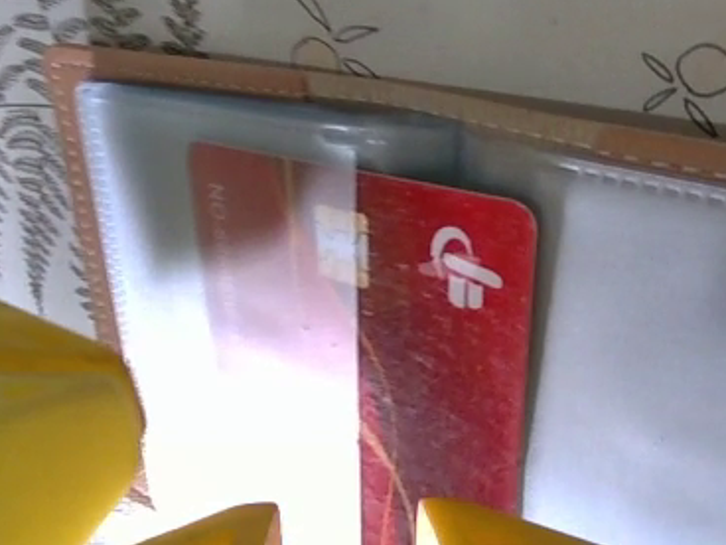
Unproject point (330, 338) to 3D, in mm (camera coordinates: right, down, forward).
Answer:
(-5, 9, 112)

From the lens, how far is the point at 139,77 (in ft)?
0.43

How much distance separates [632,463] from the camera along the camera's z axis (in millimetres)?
93

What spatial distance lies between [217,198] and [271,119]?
0.056 ft

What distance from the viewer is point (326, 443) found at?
122 millimetres

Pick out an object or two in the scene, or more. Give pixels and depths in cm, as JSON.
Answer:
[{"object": "red credit card", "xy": [444, 364], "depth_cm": 10.1}]

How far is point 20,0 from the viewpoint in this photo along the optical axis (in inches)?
5.67

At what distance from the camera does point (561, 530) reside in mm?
102

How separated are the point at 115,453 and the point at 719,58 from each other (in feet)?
0.30

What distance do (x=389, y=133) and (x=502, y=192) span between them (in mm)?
16

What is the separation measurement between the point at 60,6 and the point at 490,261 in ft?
0.32

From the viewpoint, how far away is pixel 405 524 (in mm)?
119

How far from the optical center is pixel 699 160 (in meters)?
0.08

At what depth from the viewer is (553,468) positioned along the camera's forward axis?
0.10 m

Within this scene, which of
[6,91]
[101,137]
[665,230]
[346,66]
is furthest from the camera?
[6,91]

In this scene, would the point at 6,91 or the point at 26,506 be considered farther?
the point at 6,91

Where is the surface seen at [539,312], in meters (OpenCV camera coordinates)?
(0.021, 0.005, 0.092)

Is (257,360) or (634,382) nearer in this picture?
(634,382)
